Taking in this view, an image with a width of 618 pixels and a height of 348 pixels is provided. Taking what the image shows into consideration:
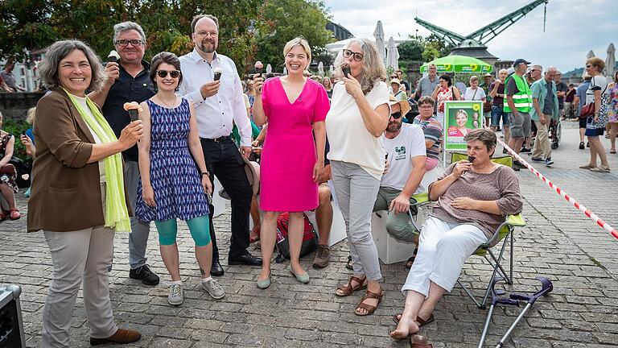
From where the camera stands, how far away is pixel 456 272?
3.27 meters

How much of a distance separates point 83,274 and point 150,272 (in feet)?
4.25

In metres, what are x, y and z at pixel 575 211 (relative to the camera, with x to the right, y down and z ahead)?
(3.61, 0.51, 6.36)

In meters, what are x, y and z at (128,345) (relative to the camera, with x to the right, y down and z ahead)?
(-1.21, 1.14, 3.14)

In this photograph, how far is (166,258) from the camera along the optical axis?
3721mm

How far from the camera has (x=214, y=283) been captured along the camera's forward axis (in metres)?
3.85

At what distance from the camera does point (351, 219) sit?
12.0 feet

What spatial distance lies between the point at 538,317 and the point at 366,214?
145 centimetres

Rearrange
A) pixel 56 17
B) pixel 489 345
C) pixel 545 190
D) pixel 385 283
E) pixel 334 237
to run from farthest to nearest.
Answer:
1. pixel 56 17
2. pixel 545 190
3. pixel 334 237
4. pixel 385 283
5. pixel 489 345

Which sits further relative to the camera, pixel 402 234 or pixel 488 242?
pixel 402 234

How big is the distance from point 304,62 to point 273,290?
1.93 metres

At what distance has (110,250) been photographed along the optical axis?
308 cm

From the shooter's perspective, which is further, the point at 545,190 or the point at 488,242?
the point at 545,190

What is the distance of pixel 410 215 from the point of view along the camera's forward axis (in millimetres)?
3965

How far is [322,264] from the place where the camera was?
4.49 m

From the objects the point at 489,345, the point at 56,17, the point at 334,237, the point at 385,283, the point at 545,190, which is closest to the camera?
the point at 489,345

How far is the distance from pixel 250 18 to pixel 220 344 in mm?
9748

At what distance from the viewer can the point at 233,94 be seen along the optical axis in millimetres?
4324

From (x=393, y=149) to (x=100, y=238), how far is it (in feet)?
8.37

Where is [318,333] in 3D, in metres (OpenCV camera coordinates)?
(0.06, 1.11, 3.25)

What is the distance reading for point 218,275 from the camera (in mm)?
4285

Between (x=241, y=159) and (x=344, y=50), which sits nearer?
(x=344, y=50)

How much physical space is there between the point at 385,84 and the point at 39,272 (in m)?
3.62
